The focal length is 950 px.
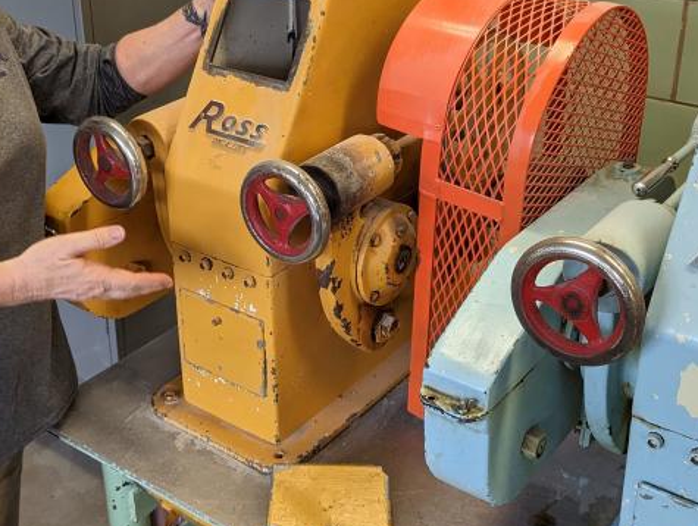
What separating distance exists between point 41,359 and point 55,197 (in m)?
0.24

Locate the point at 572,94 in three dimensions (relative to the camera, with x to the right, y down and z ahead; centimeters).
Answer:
(27, -21, 116)

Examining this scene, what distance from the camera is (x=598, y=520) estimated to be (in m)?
1.26

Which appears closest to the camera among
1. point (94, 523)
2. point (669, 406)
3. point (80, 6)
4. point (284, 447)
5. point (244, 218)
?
point (669, 406)

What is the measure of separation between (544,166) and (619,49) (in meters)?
0.22

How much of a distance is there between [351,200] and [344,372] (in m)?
0.40

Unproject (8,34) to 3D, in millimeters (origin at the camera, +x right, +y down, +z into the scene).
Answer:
(-518, -347, 1410)

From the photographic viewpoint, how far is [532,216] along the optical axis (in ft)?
3.85

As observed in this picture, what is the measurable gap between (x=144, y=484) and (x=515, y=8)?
2.64 ft

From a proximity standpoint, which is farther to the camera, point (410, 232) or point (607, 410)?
point (410, 232)

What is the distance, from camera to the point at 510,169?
1.13 meters

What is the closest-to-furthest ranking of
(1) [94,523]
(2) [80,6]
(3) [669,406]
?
1. (3) [669,406]
2. (2) [80,6]
3. (1) [94,523]

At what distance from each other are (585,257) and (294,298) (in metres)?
0.50

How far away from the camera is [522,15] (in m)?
1.21

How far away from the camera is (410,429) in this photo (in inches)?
55.8

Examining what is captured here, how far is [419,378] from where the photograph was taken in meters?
1.35

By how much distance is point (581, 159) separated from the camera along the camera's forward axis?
124 centimetres

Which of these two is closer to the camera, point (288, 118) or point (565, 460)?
point (288, 118)

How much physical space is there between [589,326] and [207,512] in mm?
606

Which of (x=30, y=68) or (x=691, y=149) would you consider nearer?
(x=691, y=149)

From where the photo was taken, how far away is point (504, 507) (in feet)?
4.20

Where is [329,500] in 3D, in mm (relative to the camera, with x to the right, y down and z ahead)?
(-25, 304, 1257)

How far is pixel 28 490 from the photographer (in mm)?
2547
